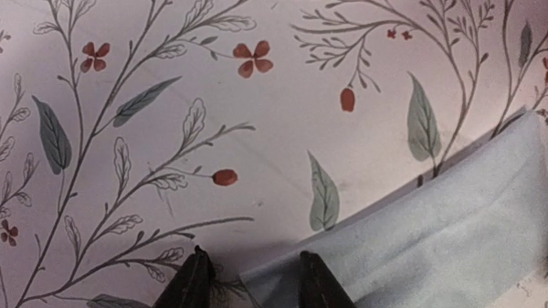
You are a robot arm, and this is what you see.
Input: In end-effector terms, how much left/right and up/down until the tool tip points at the light blue cloth at (421, 264) (cm)?
Output: right by 6.1 centimetres, down by 0.3 centimetres
